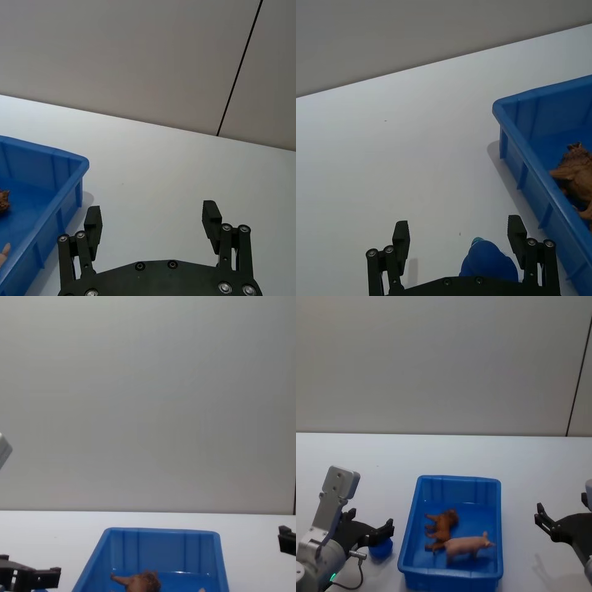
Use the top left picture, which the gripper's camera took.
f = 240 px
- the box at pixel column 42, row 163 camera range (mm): 328
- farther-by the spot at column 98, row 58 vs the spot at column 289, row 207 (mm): 110
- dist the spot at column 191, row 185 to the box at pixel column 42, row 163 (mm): 236
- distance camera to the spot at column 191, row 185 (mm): 410
